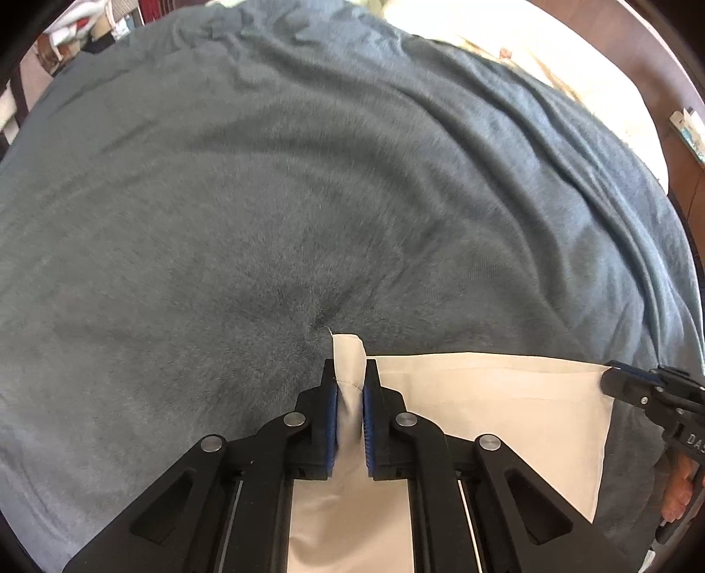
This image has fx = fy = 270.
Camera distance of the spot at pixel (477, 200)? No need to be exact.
17 cm

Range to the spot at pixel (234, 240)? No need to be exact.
15 cm

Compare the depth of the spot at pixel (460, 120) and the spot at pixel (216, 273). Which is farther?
The spot at pixel (460, 120)

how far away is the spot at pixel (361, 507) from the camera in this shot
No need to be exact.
10 cm

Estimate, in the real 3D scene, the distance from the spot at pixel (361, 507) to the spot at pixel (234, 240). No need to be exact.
16 cm

